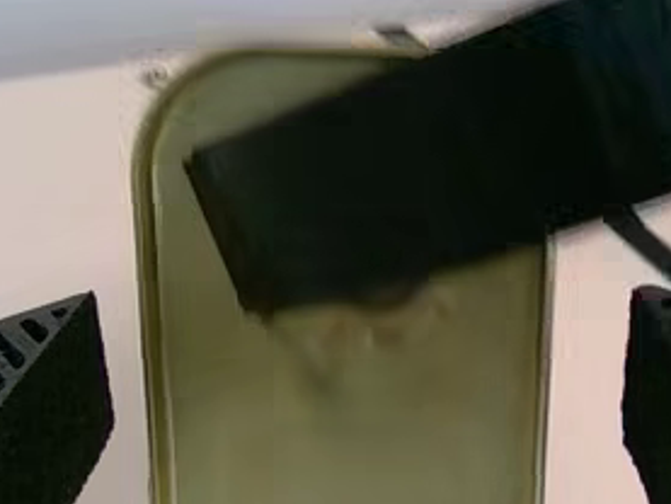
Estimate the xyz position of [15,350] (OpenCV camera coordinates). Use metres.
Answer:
(-0.039, 0.012, 0.120)

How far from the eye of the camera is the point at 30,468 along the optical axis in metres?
0.116

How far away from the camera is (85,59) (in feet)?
1.788

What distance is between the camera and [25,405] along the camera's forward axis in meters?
0.116

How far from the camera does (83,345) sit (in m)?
0.134

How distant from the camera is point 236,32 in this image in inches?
23.44

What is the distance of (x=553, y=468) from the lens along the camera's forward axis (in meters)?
0.367

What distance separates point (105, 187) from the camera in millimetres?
437

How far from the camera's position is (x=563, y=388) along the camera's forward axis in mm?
402

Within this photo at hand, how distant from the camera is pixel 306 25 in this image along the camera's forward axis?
0.628m

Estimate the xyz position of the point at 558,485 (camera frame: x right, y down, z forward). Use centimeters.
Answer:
(8.8, 9.2, 36.2)
